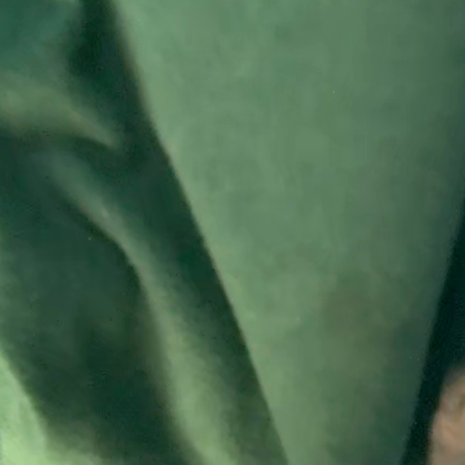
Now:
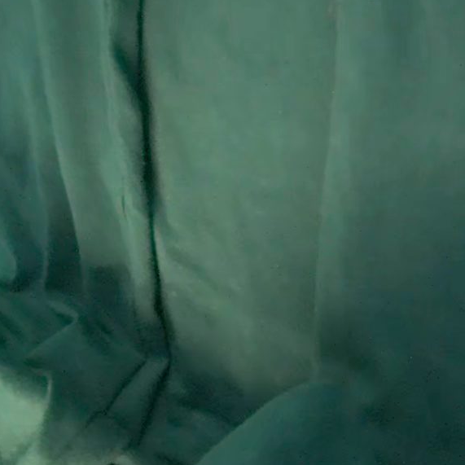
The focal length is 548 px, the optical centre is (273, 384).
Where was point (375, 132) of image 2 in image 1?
out of view
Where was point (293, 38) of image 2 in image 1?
out of view
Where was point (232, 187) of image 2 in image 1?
out of view
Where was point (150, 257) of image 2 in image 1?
out of view
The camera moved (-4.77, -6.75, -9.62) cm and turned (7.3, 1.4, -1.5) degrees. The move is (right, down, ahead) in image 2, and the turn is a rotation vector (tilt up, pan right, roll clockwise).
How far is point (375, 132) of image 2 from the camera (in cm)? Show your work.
In image 1: out of view, so can't triangulate
Depth: about 12.5 cm
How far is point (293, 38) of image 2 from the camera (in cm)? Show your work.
In image 1: out of view, so can't triangulate
Depth: about 13.5 cm
